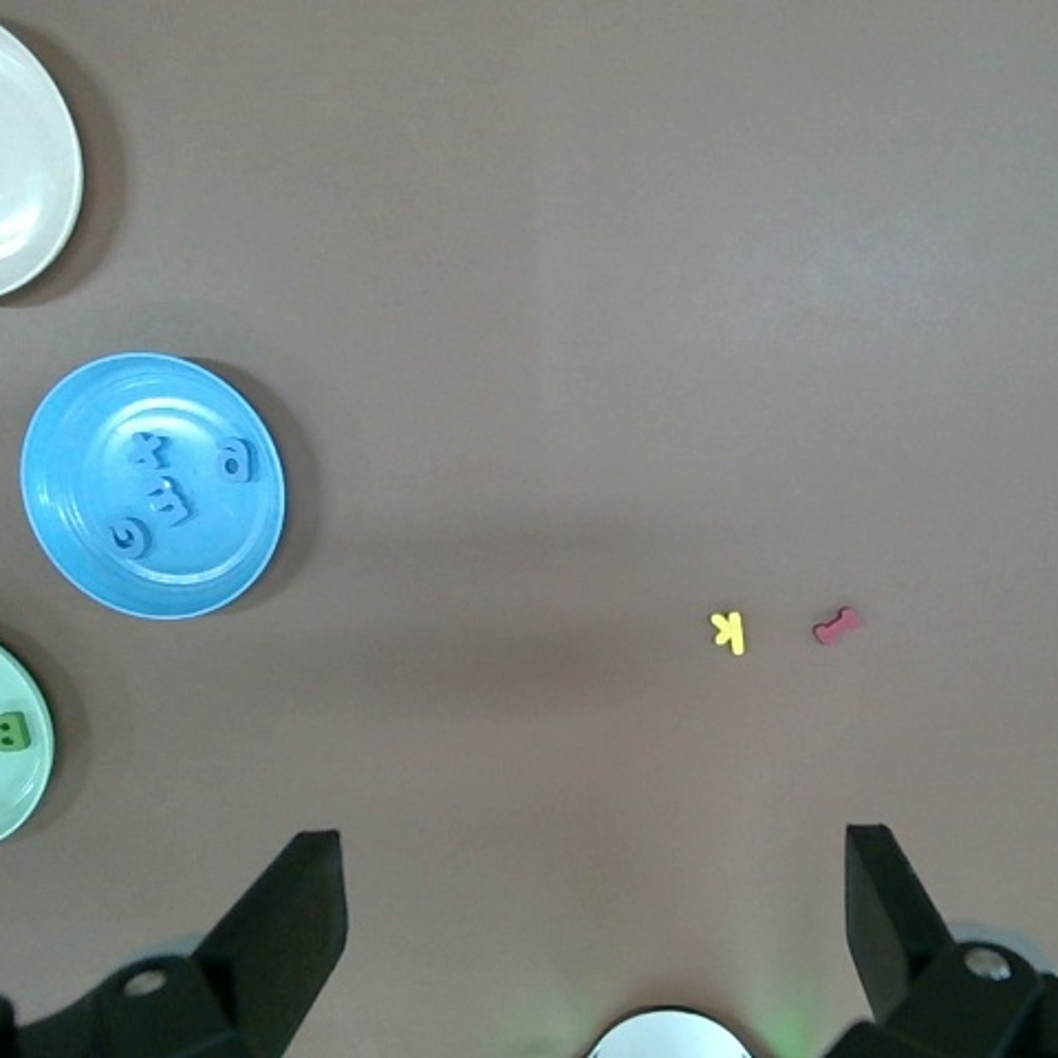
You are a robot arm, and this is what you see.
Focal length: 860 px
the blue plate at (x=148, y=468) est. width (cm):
19.7
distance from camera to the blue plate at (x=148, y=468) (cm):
63.9
